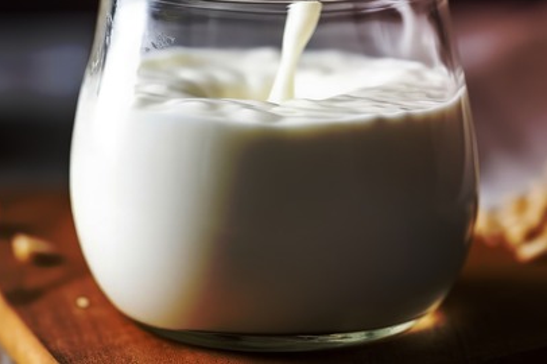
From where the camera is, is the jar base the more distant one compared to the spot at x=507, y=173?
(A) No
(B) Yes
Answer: (A) No
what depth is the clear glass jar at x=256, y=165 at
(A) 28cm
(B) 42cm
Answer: (B) 42cm
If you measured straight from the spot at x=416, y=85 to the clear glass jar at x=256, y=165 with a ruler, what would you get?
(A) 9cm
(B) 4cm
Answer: (B) 4cm
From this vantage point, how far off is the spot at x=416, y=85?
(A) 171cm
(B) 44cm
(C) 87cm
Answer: (B) 44cm
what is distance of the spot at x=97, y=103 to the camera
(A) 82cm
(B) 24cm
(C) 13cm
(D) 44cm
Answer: (D) 44cm
